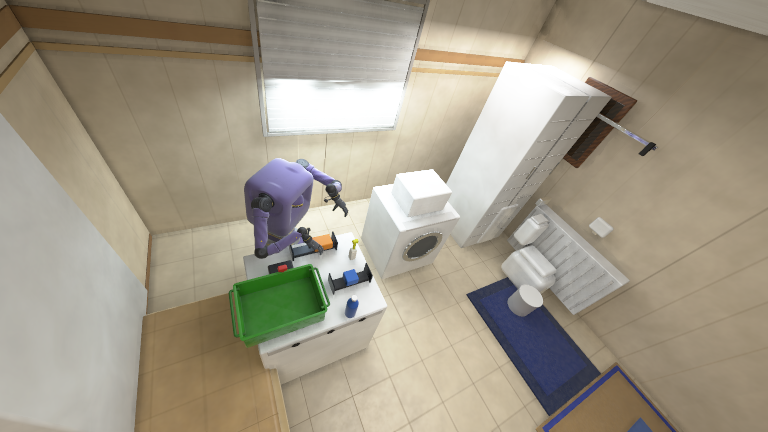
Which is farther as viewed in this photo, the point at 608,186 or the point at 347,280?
the point at 608,186

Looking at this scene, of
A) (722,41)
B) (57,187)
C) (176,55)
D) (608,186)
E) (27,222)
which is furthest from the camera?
(608,186)

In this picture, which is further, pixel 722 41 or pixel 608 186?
pixel 608 186

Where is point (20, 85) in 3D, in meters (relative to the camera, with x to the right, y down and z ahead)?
(-1.890, -0.679, 1.414)

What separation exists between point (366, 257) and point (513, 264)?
5.802ft

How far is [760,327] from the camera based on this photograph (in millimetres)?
2075

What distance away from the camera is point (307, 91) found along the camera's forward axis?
2293 mm

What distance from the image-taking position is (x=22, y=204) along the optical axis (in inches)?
40.21

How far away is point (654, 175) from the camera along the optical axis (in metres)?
2.447

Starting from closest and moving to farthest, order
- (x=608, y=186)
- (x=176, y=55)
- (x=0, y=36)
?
(x=0, y=36)
(x=176, y=55)
(x=608, y=186)

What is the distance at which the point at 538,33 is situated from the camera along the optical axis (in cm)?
309.0

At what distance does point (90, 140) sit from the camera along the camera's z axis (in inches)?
78.67

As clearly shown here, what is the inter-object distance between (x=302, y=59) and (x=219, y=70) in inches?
24.49

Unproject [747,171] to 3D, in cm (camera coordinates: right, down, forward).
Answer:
(266.7, -32.7, 199.6)

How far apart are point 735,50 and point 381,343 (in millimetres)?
3536

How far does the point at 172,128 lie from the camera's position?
86.29 inches

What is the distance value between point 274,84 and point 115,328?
6.132 ft

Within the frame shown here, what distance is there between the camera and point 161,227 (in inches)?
110.09

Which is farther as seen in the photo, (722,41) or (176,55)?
(722,41)

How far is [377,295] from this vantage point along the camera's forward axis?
1.953 m

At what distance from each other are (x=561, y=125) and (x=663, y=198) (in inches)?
43.51

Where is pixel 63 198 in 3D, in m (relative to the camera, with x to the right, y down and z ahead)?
(-1.484, -0.081, 1.260)

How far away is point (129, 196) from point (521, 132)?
362.2 cm
